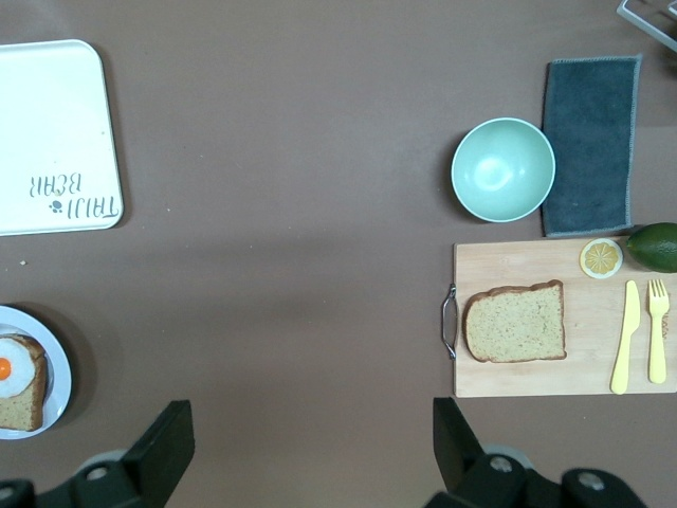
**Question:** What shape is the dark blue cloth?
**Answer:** Rectangular

**Question:** Depth of the pale lavender plate near x=60, y=365 from the viewer?
**Answer:** Approximately 63.1 cm.

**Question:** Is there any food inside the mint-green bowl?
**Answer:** No, the mint-green bowl is empty.

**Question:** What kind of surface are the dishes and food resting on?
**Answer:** A plain grayish-brown tabletop

